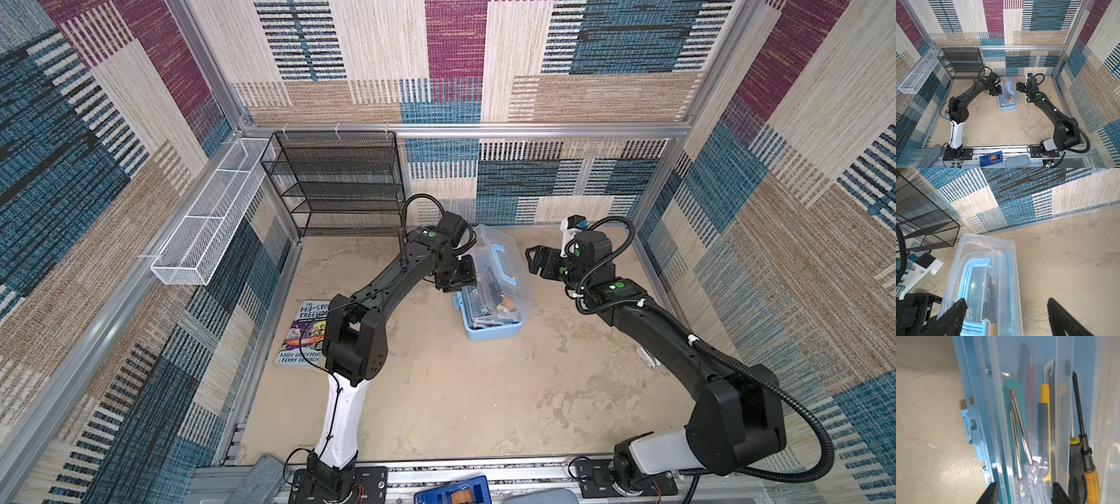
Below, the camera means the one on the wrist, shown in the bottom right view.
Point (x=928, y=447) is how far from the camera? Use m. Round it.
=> 0.18m
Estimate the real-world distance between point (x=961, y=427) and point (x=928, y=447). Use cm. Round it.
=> 5cm
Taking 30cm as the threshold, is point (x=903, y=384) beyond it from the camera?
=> no
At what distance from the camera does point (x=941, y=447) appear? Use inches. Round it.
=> 7in
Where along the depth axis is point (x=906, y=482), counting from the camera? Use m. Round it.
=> 0.19m
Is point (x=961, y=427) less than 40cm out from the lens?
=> yes
